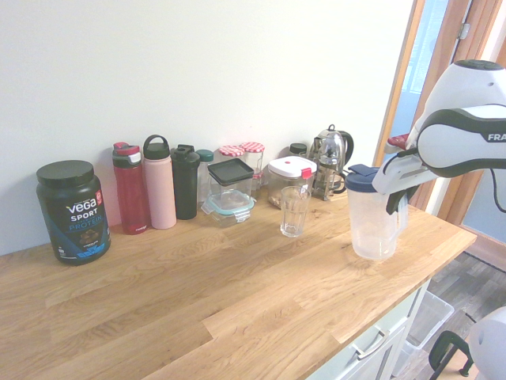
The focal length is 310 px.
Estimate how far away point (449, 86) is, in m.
0.491
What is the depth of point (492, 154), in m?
0.387
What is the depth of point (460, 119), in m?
0.410
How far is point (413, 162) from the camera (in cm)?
57.2
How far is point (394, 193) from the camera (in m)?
0.668
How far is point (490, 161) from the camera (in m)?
0.389
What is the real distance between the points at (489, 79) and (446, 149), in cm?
14.0
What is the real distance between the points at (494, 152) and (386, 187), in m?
0.214
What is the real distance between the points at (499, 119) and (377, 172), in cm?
23.2
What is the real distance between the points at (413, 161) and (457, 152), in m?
0.163
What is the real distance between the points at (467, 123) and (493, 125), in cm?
2.9
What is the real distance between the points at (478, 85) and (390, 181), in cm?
20.0
